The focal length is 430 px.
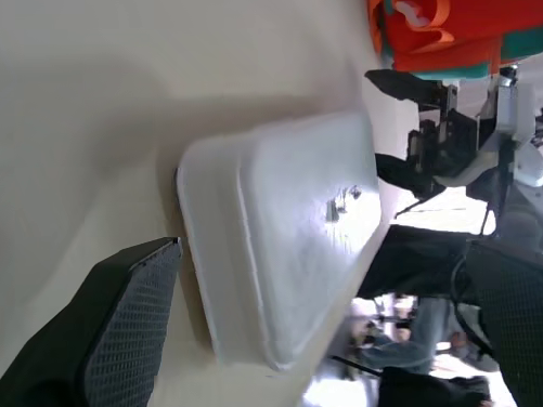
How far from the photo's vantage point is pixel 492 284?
8.9 centimetres

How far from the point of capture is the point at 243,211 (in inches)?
5.33

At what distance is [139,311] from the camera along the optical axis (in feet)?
0.25

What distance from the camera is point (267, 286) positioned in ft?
0.47

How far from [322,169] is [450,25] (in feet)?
1.10

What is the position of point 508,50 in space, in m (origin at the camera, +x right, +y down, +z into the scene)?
(0.256, -0.166, 0.451)

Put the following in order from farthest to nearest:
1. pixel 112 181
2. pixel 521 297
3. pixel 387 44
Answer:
pixel 387 44
pixel 112 181
pixel 521 297

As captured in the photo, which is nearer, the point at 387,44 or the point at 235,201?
the point at 235,201

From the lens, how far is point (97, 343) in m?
0.06

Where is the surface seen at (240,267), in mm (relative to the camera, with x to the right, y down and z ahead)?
(-10, 21, 141)

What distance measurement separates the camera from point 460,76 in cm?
46.2

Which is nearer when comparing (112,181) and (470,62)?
(112,181)

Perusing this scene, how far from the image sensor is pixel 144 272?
3.12 inches

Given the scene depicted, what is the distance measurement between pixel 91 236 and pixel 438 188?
31.7cm

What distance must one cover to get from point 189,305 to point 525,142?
26.1 centimetres

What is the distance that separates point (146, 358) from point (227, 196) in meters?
0.07

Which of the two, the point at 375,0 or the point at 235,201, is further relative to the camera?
the point at 375,0

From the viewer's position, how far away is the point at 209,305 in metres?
0.15

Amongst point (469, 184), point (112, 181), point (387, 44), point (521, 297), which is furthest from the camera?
point (387, 44)

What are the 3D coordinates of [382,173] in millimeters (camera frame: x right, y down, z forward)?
(100, -27, 384)

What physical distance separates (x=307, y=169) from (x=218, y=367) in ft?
0.29

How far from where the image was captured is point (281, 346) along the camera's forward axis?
5.76 inches

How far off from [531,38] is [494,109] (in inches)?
8.65
